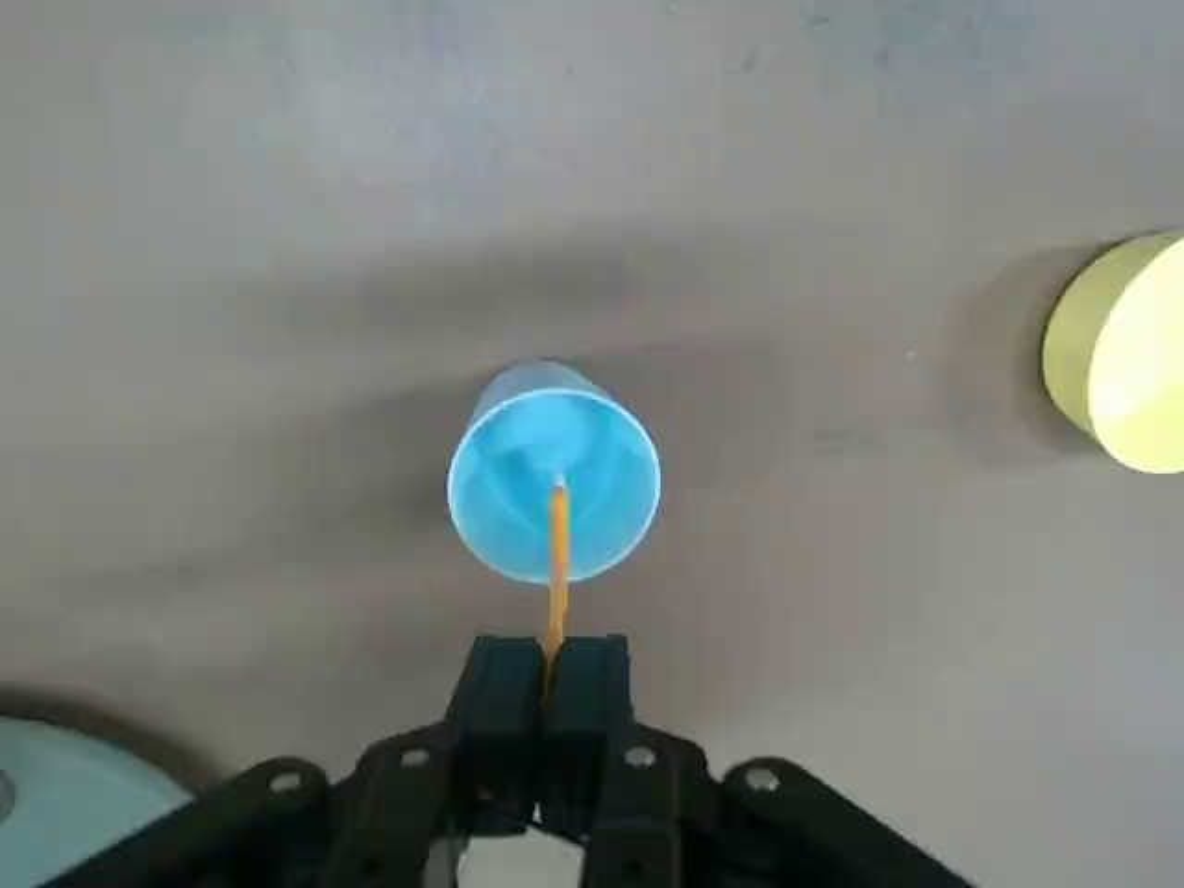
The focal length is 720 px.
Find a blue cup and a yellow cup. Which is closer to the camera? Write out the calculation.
Blue cup: at (544, 430), depth: about 32.3 cm
Yellow cup: at (1123, 415), depth: about 36.9 cm
Comparison: 32.3 < 36.9
Closer to the camera: blue cup
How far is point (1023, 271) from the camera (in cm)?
34.5
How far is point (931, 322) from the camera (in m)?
0.346
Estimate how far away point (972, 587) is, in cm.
41.0
